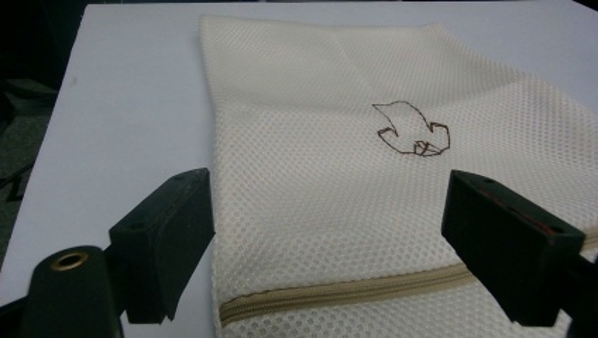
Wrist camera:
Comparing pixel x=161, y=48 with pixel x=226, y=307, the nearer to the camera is pixel x=226, y=307.
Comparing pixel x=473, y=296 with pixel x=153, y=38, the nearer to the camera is pixel x=473, y=296.
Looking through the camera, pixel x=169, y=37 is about 0.300 m away.
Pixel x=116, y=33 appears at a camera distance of 0.295 m.
